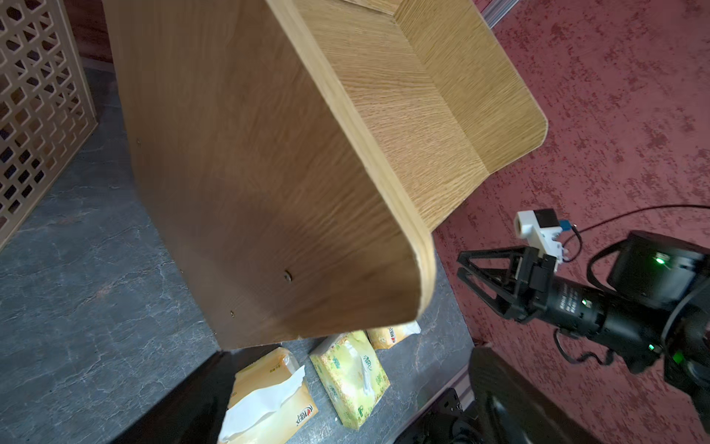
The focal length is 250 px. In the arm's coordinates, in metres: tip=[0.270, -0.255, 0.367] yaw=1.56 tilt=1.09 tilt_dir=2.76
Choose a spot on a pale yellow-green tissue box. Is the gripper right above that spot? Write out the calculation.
Pale yellow-green tissue box: pixel (346, 363)
Spot straight below the gripper: (213, 366)
Gap right in the picture ~ 0.190 m
Gap up in the picture ~ 0.003 m
Picture right, in the arm's axes = (cos(yaw), sin(yaw)) = (cos(1.56), sin(1.56)) = (0.011, 1.000)
Picture up, in the arm's axes = (-sin(yaw), cos(yaw)) = (-1.000, 0.011)
Move = gap right * picture right + gap up * picture up = 0.190 * (0.011, 1.000) + 0.003 * (-1.000, 0.011) = (-0.001, 0.190) m
New position = tip + move = (0.270, -0.255) + (-0.001, 0.190) = (0.269, -0.065) m
Length of the move = sqrt((-0.001)**2 + 0.190**2) = 0.190 m
Lined up (within 0.02 m)? 0.190 >= 0.02, so no
